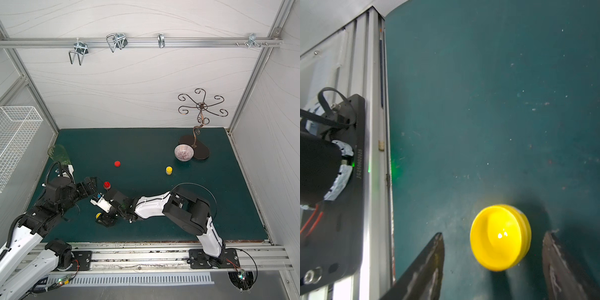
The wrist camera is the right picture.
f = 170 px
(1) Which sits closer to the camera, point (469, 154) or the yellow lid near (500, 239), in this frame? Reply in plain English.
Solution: Out of point (469, 154) and the yellow lid near (500, 239), closest to the camera is the yellow lid near (500, 239).
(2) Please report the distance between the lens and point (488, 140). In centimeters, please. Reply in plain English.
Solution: Point (488, 140) sits 15.0 centimeters from the camera.
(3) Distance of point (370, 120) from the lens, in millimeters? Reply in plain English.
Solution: Point (370, 120) is at a depth of 225 millimeters.
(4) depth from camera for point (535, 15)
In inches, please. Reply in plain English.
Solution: The distance from the camera to point (535, 15) is 6.7 inches.
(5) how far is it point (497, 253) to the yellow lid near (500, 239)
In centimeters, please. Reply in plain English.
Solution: distance from point (497, 253) to the yellow lid near (500, 239) is roughly 0.7 centimeters
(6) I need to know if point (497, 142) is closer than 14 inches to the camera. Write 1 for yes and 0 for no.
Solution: 1
